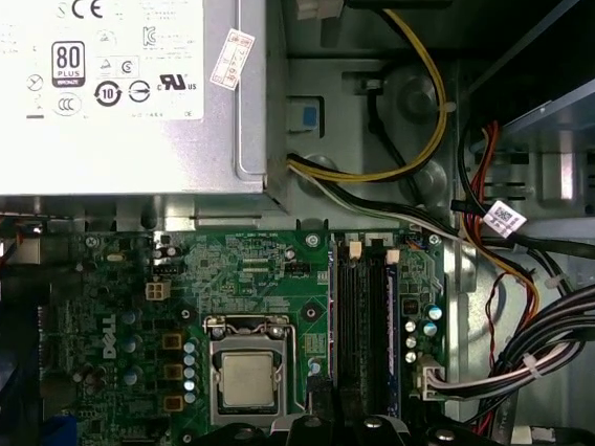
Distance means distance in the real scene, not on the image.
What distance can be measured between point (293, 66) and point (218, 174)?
177mm

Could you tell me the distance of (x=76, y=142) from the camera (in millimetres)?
109

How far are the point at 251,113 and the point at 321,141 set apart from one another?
0.15 meters

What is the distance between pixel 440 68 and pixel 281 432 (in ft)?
0.75

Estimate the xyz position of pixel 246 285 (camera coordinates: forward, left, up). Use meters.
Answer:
(0.248, 0.030, -0.037)

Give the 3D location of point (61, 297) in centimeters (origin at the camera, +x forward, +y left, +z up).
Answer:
(24.7, 14.0, -4.4)

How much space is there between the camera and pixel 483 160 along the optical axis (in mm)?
211

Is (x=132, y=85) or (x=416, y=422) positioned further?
(x=416, y=422)

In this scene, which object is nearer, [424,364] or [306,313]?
[424,364]

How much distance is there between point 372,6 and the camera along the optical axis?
0.11 metres

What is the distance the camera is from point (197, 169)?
10.8 cm

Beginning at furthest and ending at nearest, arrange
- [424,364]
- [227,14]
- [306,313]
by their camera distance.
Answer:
[306,313], [424,364], [227,14]

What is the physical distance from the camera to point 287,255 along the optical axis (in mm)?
240

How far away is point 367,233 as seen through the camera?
24.7cm

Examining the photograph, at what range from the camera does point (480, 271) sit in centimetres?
25.5

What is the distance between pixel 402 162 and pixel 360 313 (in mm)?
94

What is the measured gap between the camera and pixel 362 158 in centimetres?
25.7

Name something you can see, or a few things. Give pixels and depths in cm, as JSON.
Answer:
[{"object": "power supply", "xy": [103, 80], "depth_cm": 10.9}, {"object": "processor socket", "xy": [246, 377], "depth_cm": 24.1}]
